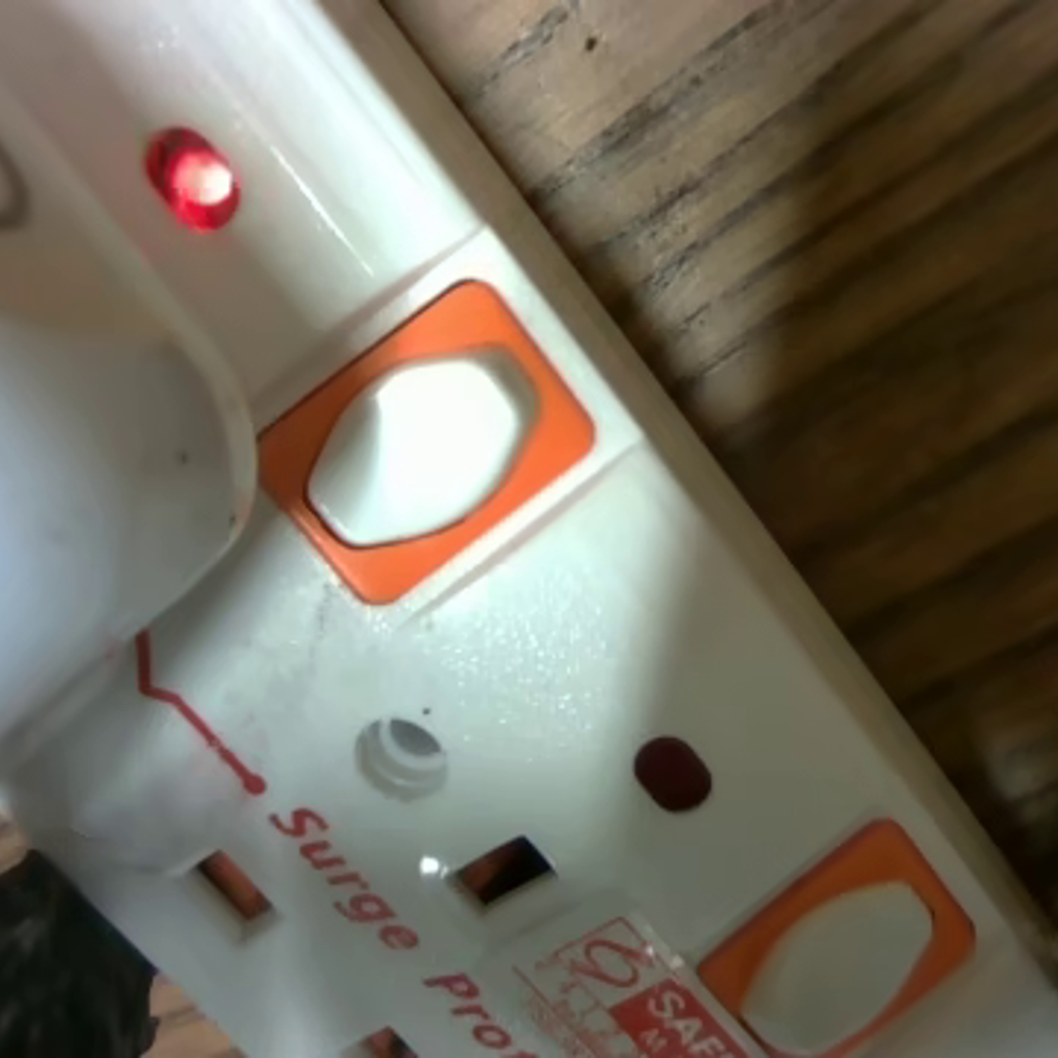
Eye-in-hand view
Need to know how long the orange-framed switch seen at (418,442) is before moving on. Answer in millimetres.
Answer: 22mm
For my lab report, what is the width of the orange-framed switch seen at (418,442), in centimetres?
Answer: 1.5cm
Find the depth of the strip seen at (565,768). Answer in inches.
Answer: 3.0in
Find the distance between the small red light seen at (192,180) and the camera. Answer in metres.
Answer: 0.064m
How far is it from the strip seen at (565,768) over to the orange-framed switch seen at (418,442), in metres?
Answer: 0.028m
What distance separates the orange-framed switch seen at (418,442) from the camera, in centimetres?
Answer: 6.9cm
